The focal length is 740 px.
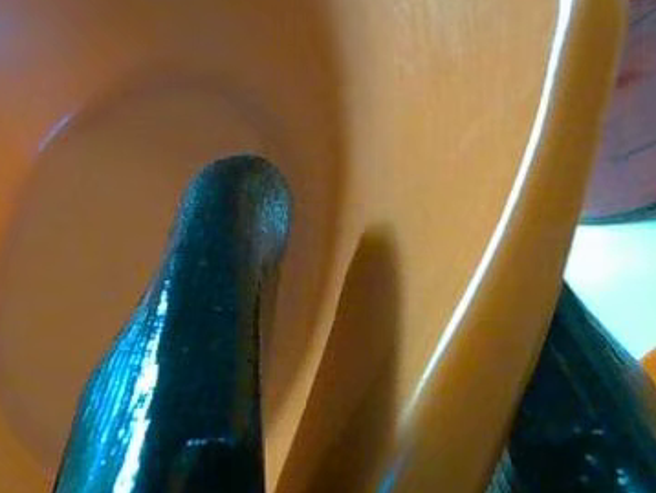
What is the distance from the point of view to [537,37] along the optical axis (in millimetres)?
62

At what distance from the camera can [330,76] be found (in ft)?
0.391

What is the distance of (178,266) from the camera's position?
0.232 feet

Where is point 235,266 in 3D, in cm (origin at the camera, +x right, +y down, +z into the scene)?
(-0.9, 0.2, 7.0)

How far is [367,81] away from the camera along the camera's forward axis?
0.347 ft

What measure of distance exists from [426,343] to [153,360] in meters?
0.022

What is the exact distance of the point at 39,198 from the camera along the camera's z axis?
18.7 cm

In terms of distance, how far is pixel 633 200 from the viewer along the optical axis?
289 mm

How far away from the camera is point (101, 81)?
18.3 cm

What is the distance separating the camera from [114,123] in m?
0.179

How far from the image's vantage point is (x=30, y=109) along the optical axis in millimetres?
190

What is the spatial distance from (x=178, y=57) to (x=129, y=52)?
0.017 meters

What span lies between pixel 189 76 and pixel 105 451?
121 mm

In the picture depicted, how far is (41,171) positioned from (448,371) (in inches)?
6.23

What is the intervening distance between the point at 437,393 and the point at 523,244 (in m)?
0.013

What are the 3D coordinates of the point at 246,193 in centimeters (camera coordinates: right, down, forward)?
(-0.9, -0.6, 8.2)

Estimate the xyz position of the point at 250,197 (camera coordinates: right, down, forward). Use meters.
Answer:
(-0.009, -0.006, 0.082)
